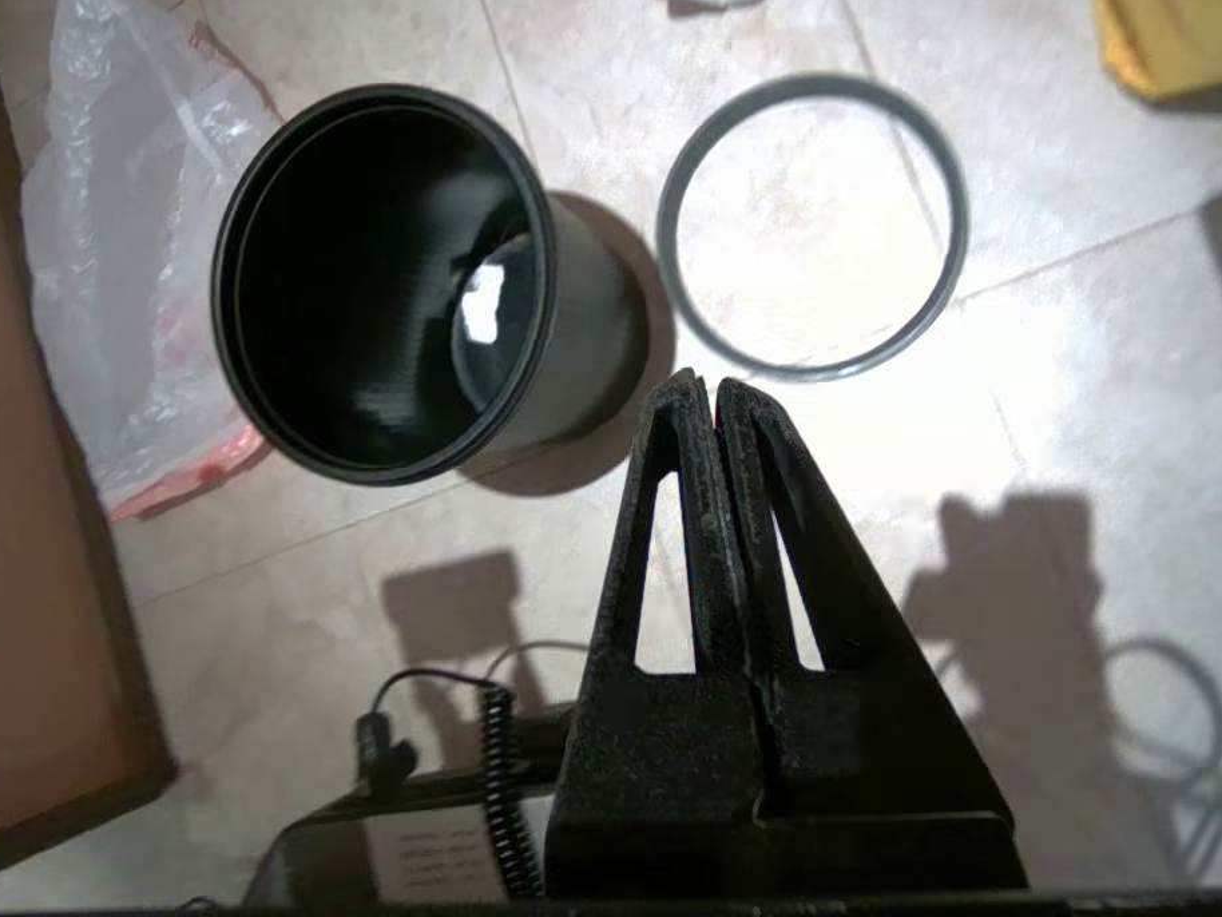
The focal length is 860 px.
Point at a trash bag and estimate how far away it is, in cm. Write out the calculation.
Pixel: (161, 123)
Endpoints: (132, 513), (157, 8)
Size in the image = sqrt((157 - 132)^2 + (513 - 8)^2) = 506 px
Real size ≈ 50.1 cm
Distance from the camera = focal length * real size / size in the image = 860 * 50.1 / 506 = 85.2 cm
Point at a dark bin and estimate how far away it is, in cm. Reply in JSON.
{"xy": [387, 197], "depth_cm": 65.2}
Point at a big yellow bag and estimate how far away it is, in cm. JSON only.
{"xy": [1213, 19], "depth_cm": 52.5}
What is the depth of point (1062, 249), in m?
0.661
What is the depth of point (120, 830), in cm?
94.1
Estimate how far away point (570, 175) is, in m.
0.784
